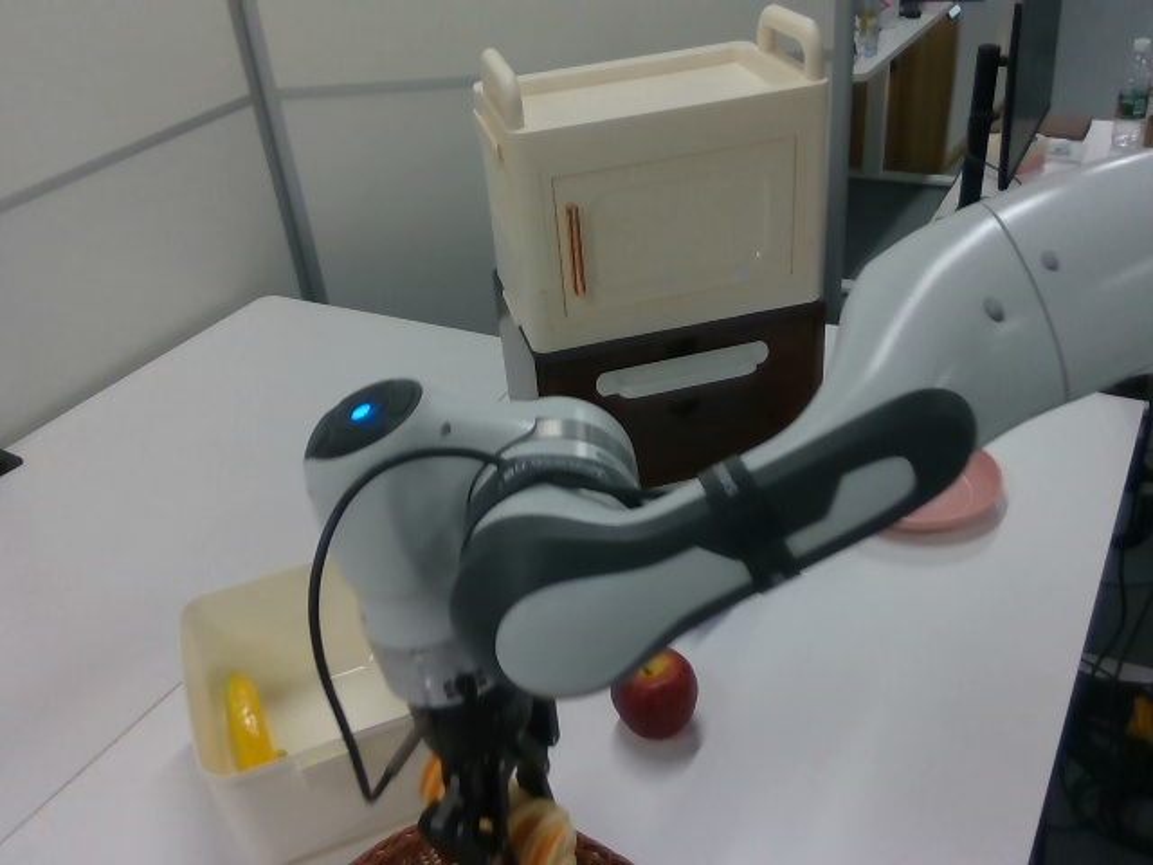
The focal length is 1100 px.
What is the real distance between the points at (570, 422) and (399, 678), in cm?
18.4
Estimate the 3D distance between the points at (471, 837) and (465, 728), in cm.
7.9
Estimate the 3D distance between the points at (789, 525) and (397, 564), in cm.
21.1
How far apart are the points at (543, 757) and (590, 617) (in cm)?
29.9
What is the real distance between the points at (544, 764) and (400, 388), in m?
0.317
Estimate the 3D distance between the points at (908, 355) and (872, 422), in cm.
3.9
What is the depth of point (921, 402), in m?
0.496
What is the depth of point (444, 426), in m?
0.573
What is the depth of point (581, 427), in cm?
59.0
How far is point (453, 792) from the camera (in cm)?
68.2
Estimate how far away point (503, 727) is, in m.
0.669
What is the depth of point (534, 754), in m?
0.739
